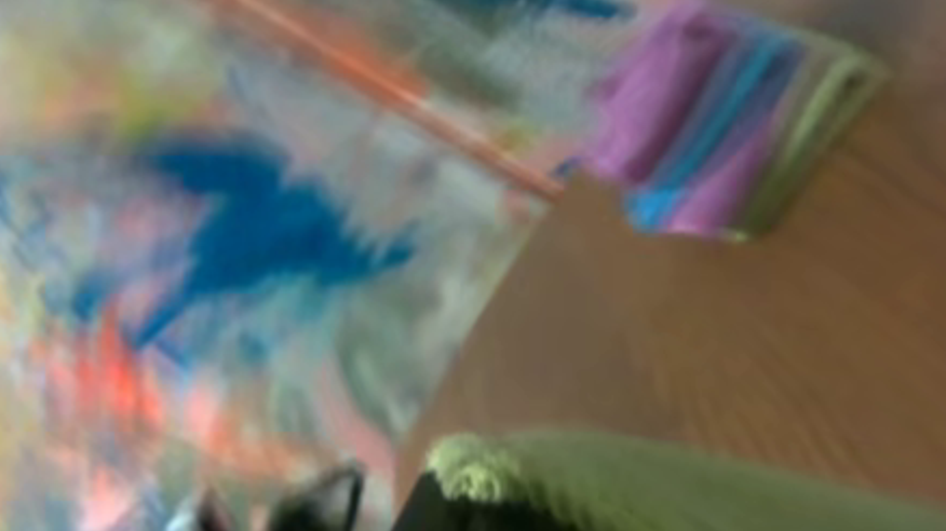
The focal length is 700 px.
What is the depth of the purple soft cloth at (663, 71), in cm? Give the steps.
True size: about 14.8 cm
Endpoints: (594, 173), (709, 6)
Size in pixels = sqrt((709 - 594)^2 + (173 - 6)^2) = 203 px
Depth = focal length * true size / size in pixels = 700 * 14.8 / 203 = 51.0 cm
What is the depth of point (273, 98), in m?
1.172
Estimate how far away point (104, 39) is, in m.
1.171
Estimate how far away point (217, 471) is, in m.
1.270
